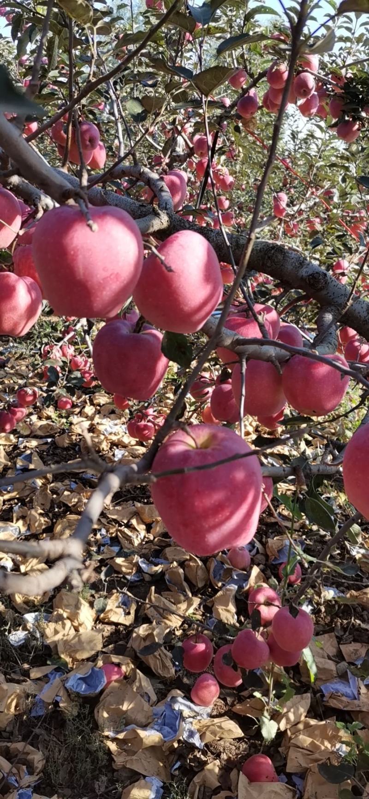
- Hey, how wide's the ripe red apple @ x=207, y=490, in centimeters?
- roughly 7.7 cm
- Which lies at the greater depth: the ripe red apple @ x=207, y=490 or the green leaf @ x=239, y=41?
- The green leaf, I'd say.
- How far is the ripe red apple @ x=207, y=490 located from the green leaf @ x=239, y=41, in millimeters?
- ~507 mm
